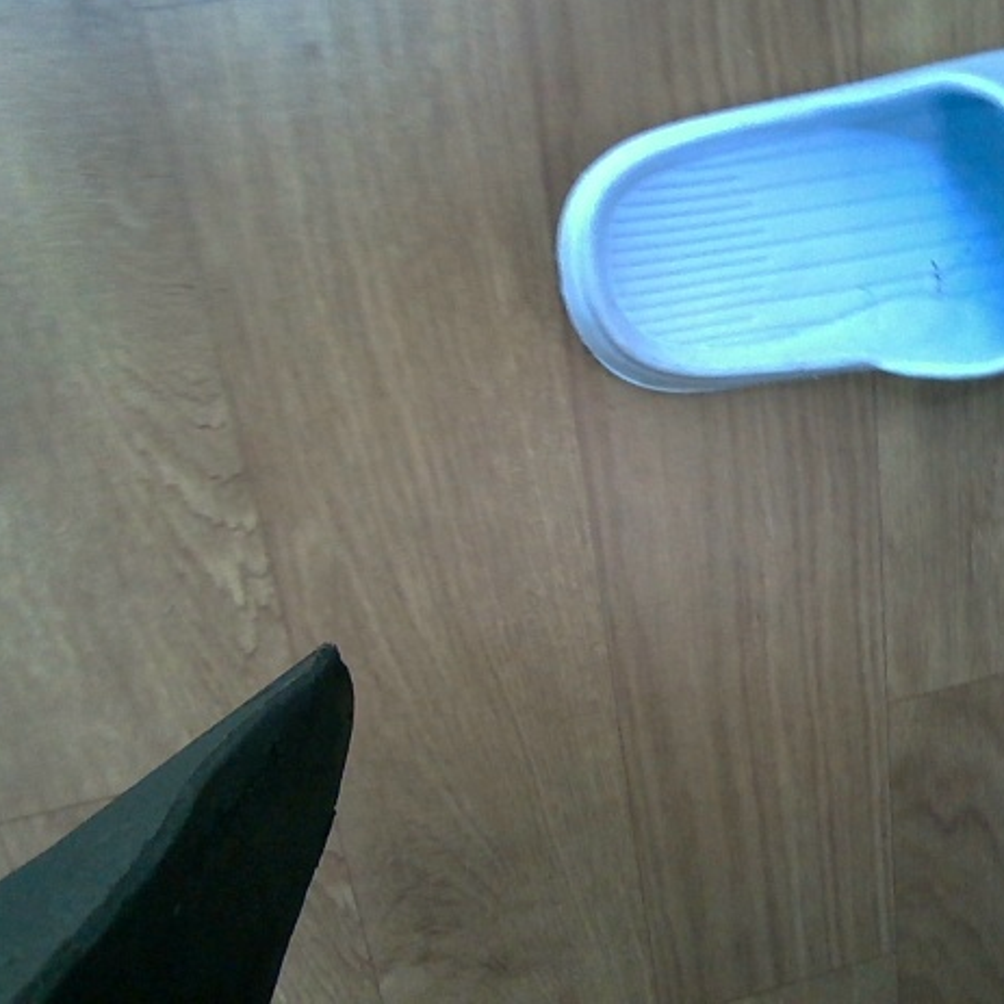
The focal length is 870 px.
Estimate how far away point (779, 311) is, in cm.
27.7
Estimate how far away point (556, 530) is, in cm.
30.0
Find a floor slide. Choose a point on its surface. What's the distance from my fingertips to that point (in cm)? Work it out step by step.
Where the fingertips would meet: at (693, 678), depth ≈ 10.2 cm
Floor slide: at (922, 211), depth ≈ 27.9 cm
Ahead = object depth - fingertip depth = 27.9 - 10.2 = 17.7 cm
Right of the fingertips ≈ 9.0 cm
Down from the fingertips ≈ -11.4 cm
Total distance = √(ahead² + right² + down²) = √(17.7² + 9.0² + (-11.4)²) = 22.9 cm
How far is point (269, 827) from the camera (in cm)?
8.1
